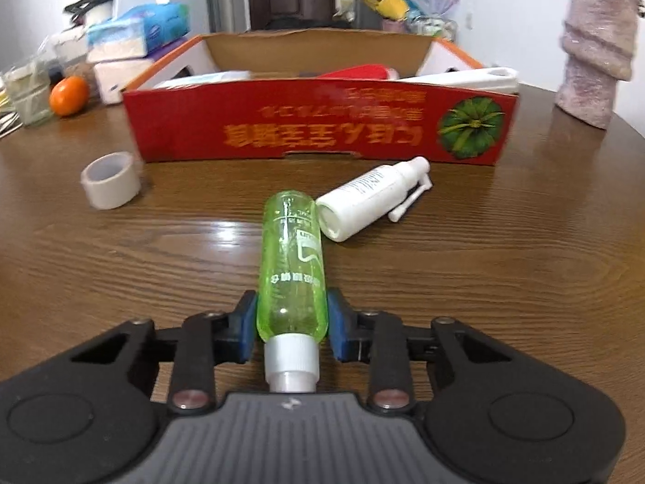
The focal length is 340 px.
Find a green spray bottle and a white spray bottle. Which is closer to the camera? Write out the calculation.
Green spray bottle: pixel (293, 268), depth ≈ 13.5 cm
White spray bottle: pixel (368, 199), depth ≈ 19.6 cm
Compare the depths: 13.5 < 19.6
Closer to the camera: green spray bottle
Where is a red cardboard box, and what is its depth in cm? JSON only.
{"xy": [319, 127], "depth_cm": 25.7}
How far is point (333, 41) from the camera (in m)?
0.41
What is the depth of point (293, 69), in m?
0.44
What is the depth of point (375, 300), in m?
0.17
